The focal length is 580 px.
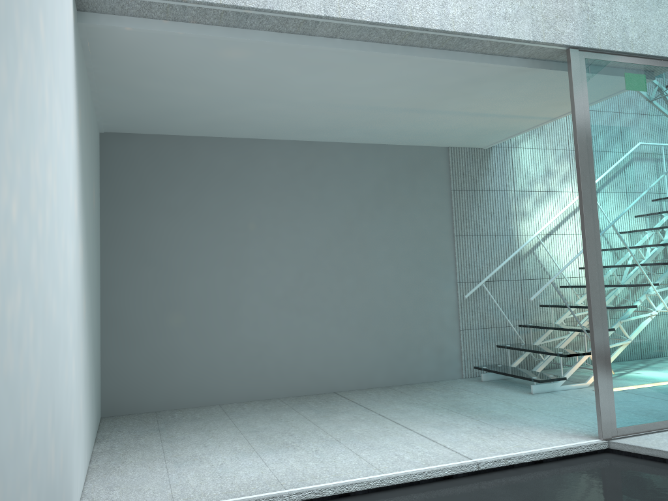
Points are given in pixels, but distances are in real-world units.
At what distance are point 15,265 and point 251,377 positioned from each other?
3377 mm

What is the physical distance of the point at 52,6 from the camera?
1.68 m

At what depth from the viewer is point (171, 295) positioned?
4198 mm

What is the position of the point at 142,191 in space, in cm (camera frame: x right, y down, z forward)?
(-139, -28, 421)

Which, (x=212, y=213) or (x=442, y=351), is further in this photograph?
(x=442, y=351)

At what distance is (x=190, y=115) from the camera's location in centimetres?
387

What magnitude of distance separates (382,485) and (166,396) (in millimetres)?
2158

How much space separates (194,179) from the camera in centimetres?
434

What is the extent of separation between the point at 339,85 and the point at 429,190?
1847mm

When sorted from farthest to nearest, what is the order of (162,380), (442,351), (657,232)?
1. (442,351)
2. (162,380)
3. (657,232)

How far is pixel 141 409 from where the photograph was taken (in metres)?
4.05

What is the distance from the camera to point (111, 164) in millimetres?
4158

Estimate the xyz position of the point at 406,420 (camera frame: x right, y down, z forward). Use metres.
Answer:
(0.44, 1.15, 3.50)

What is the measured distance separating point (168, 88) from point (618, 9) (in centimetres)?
257

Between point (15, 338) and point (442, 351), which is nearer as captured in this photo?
point (15, 338)

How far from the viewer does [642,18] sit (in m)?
3.26

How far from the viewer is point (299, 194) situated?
181 inches

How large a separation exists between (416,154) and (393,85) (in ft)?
5.21

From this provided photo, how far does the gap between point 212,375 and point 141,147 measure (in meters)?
1.75

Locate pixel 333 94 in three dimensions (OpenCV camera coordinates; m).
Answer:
(-0.01, -0.84, 3.55)

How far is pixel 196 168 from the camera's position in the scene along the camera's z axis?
4351 millimetres

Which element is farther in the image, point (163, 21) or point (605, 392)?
point (605, 392)

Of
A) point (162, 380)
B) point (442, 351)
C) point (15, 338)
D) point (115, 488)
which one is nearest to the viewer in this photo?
point (15, 338)
